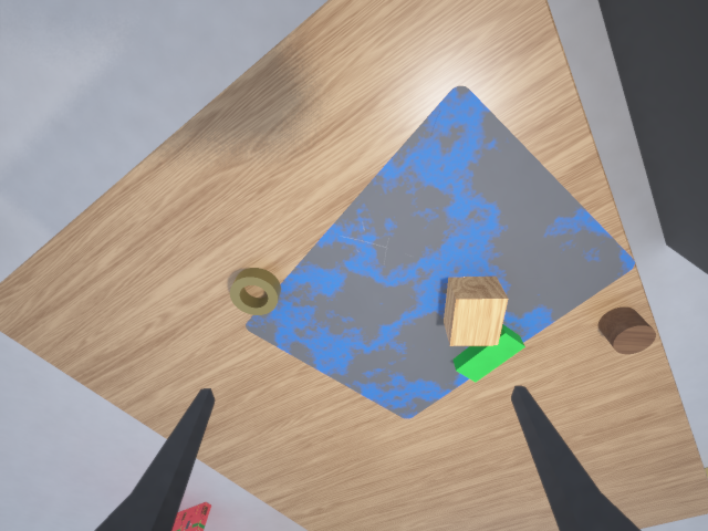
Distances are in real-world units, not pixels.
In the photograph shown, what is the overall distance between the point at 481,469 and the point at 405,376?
267 mm

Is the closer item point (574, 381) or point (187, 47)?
point (574, 381)

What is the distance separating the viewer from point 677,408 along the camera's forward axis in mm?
532

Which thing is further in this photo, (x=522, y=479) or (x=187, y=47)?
(x=187, y=47)

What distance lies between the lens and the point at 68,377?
1.56 meters

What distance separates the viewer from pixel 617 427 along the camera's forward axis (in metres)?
0.56

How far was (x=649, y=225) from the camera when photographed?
112.4cm

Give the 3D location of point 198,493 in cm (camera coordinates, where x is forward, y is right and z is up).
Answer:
(204.3, -85.3, -125.4)

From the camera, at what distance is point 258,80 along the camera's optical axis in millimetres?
318

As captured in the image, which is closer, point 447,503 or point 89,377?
point 89,377

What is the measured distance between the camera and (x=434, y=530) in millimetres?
748

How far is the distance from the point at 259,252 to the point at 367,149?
0.16 m

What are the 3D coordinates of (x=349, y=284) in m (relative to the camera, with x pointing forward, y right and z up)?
(0.430, -0.006, -0.022)

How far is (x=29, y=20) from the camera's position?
881 mm

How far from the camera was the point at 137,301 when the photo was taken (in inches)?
17.76

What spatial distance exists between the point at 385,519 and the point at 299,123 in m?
0.75

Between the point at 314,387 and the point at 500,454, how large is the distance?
0.33m
